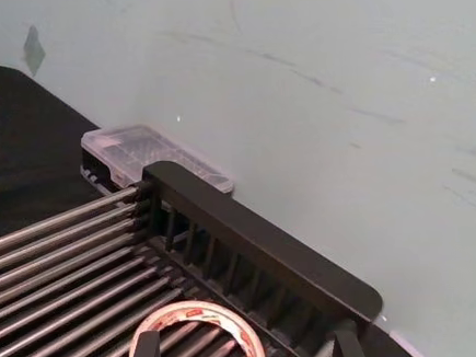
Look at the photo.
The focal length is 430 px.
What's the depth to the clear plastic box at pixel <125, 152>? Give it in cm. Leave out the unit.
44.8
